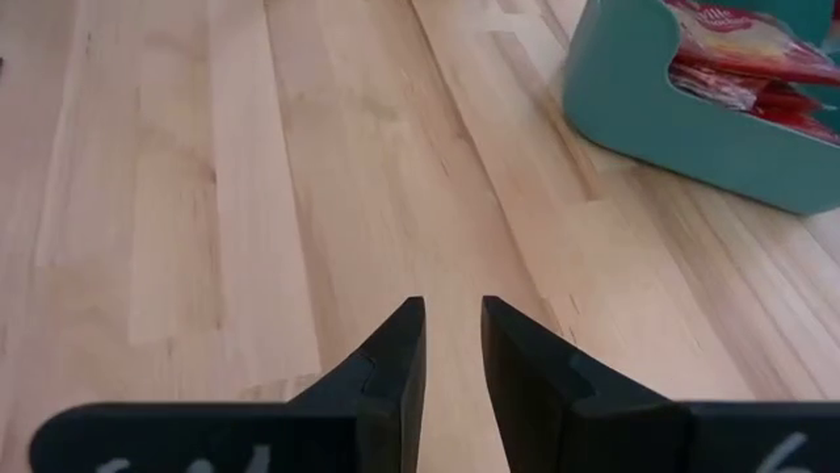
**Distance from the end of the fingers to the red popcorn bag at (739, 41), please. A rough figure will do.**
333 mm, roughly.

